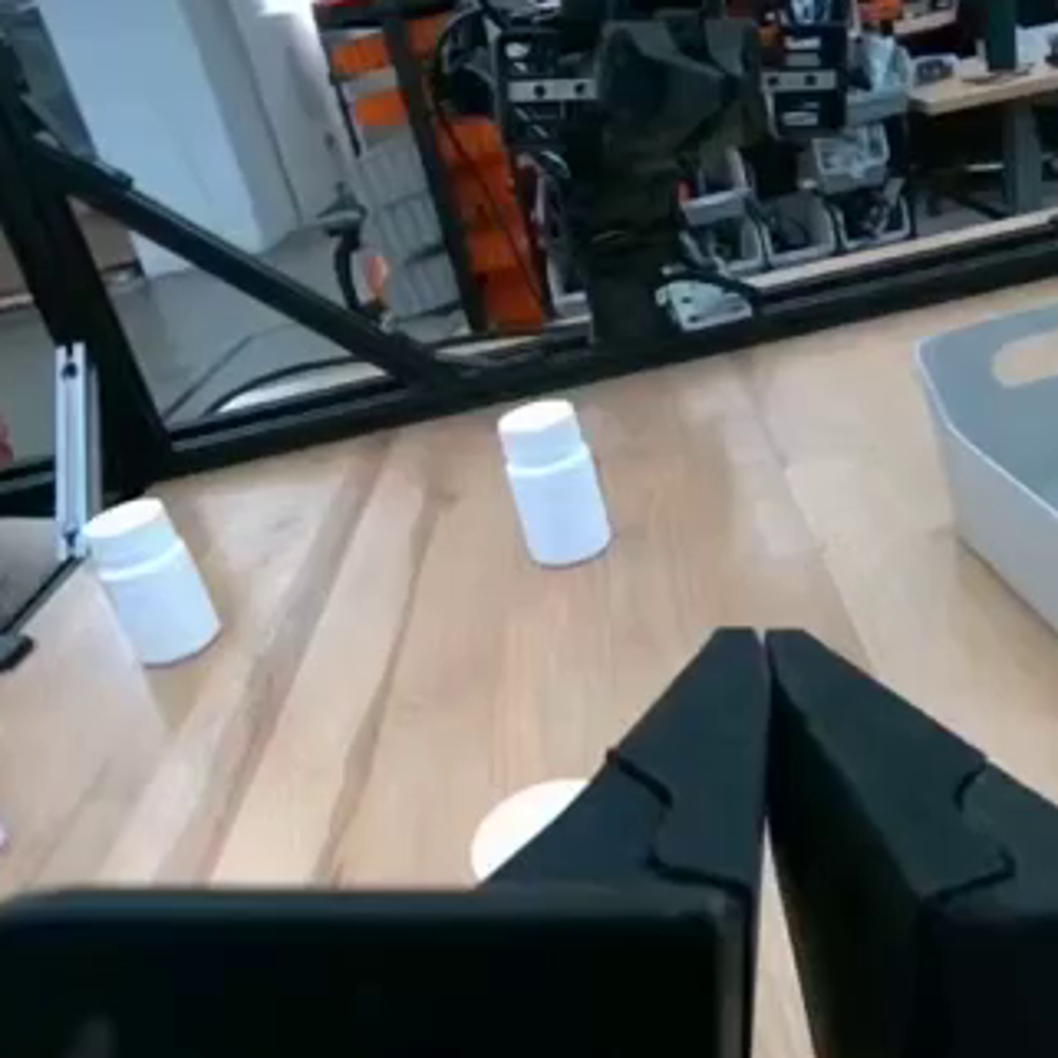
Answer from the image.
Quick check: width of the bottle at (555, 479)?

4 cm

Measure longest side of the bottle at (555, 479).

8 cm

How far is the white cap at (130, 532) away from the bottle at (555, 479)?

19 cm

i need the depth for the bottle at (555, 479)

49 cm

